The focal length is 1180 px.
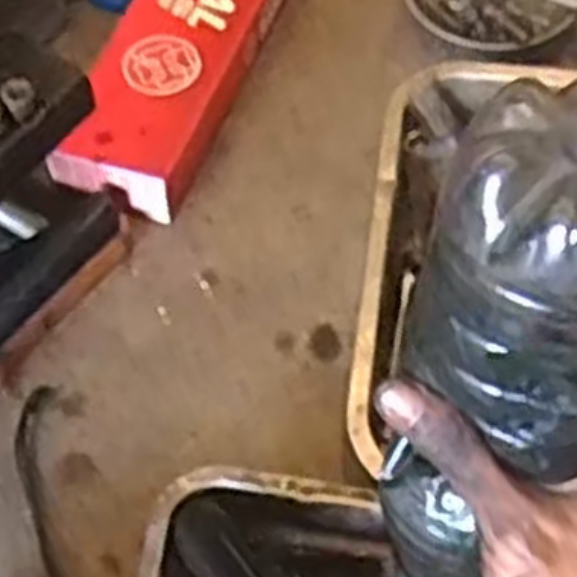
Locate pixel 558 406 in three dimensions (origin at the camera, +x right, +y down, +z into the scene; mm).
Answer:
(75, 33, 326)

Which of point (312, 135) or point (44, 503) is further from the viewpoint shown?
point (312, 135)

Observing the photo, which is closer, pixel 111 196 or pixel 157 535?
pixel 157 535

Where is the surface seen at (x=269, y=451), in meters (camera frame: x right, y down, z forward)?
(-0.013, 0.114, 0.814)

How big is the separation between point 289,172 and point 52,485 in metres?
0.325

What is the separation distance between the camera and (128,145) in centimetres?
91.0

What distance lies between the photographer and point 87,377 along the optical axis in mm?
856

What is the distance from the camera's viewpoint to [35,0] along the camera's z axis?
1077mm

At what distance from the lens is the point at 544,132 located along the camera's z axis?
0.289 metres

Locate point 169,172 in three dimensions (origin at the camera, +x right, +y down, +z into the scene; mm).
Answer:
(-90, -88, 902)

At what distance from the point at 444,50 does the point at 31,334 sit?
0.440 m

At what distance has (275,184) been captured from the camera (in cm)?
95.7

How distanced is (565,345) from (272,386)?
0.555 metres

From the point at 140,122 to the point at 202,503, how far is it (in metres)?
0.328

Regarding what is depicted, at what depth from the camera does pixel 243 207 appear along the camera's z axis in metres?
0.941

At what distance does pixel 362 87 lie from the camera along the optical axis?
3.354 feet

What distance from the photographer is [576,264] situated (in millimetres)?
276

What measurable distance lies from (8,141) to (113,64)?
9.50 inches

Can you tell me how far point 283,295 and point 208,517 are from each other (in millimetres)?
219

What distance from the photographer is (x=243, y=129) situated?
0.989 metres
